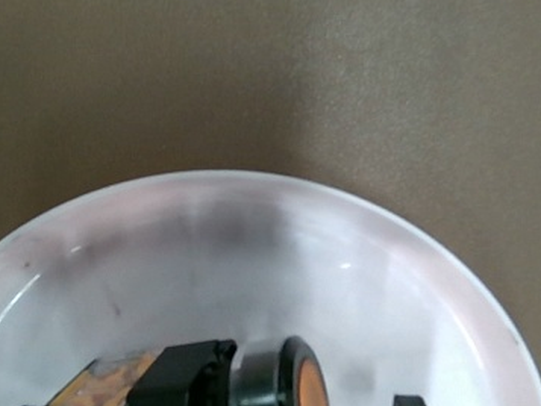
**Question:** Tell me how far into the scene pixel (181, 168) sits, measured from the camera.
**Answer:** 16.5cm

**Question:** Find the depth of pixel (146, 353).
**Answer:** 16.2cm

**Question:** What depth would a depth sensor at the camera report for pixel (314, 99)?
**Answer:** 16.2cm

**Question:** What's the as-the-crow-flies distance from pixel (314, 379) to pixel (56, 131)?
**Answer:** 9.6cm

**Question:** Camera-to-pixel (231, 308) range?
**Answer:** 16.7cm

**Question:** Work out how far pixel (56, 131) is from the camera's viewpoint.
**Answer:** 16.1cm

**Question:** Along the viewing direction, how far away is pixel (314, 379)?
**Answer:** 15.1cm

